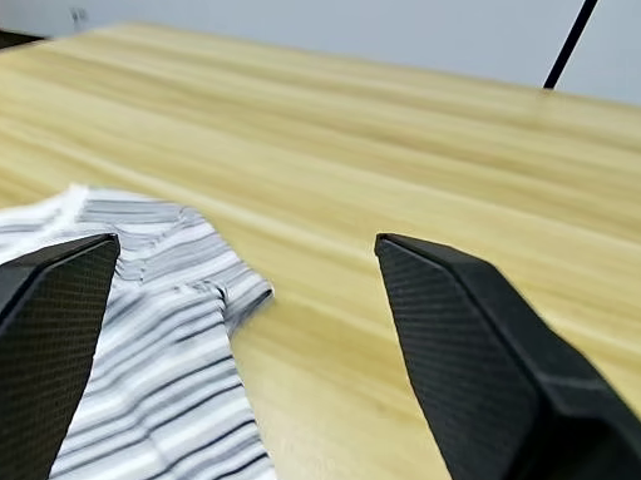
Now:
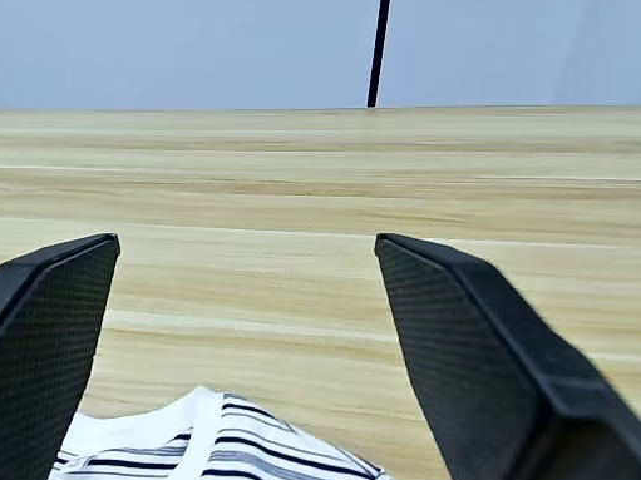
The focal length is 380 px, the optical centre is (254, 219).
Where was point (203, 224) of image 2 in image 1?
[342, 163]
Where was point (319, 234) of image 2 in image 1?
[465, 200]
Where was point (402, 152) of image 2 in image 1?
[577, 142]
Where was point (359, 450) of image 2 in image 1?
hidden
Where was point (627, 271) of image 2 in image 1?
out of view
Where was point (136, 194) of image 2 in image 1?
[279, 122]
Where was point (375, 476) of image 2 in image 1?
hidden
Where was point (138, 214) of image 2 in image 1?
[280, 140]
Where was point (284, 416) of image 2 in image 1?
hidden
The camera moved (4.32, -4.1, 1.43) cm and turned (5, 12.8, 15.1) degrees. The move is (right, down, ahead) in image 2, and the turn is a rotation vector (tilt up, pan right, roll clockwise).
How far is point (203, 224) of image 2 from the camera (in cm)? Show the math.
In image 1: (342, 163)
Lens distortion: small
Without the rotation = (342, 163) rotated by (-5, -12.8, -15.1) degrees = (243, 188)
Shift in x = 243 - 203 = 40 px
Pixels from centre = 243 - 254 = -11 px
Depth = (focal length × move right - pixels from centre × move ahead) / shift = (380 × 4.32 - (-11) × 1.43) / 40 = (1641.6 - (-15.73)) / 40 = 1657.33 / 40 = 41.4 cm
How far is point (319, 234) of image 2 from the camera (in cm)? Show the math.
In image 1: (465, 200)
Lens distortion: small
Without the rotation = (465, 200) rotated by (-5, -12.8, -15.1) degrees = (358, 194)
Shift in y = 194 - 234 = -40 px
Pixels from centre = 194 - 219 = -25 px
Depth = (focal length × move down - pixels from centre × move ahead) / shift = (380 × (-4.1) - (-25) × 1.43) / (-40) = (-1558 - (-35.75)) / (-40) = -1522.25 / (-40) = 38.1 cm
